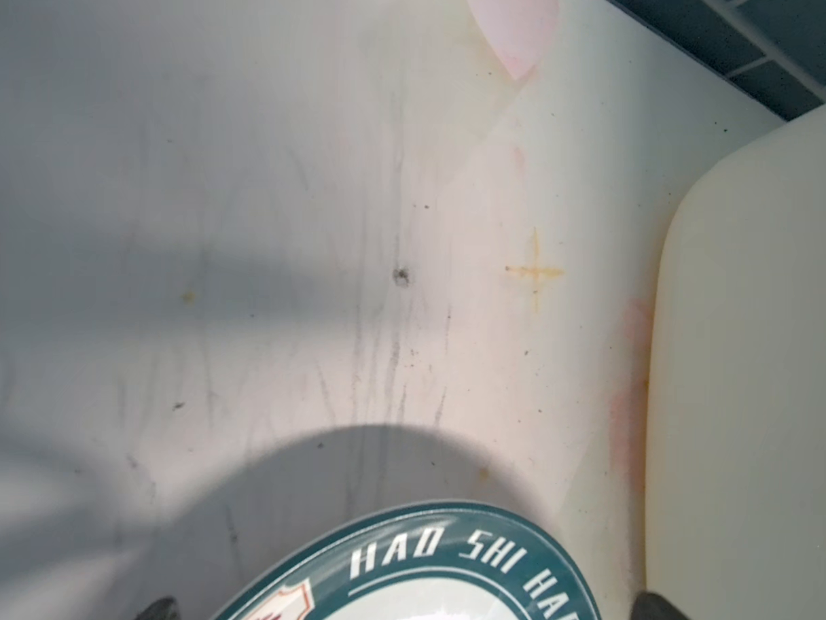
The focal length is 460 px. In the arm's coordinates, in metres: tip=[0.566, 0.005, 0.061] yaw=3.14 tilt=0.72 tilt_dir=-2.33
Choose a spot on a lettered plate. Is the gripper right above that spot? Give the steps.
Lettered plate: pixel (433, 615)
Spot straight below the gripper: (338, 561)
Error right in the picture ≈ 0.037 m
Error up in the picture ≈ -0.027 m
Picture right, in the arm's axes = (cos(yaw), sin(yaw)) = (cos(3.14), sin(3.14)) = (-1.000, 0.002)
Picture up, in the arm's axes = (-sin(yaw), cos(yaw)) = (-0.002, -1.000)
Move = error right · picture right + error up · picture up = 0.037 · (-1.000, 0.002) + (-0.027) · (-0.002, -1.000) = (-0.037, 0.027) m
Target = tip + move = (0.566, 0.005) + (-0.037, 0.027) = (0.529, 0.032) m
Distance to move = √((-0.037)² + 0.027²) = 0.046 m
Lined up (within 0.02 m)? 0.046 ≥ 0.02, so no
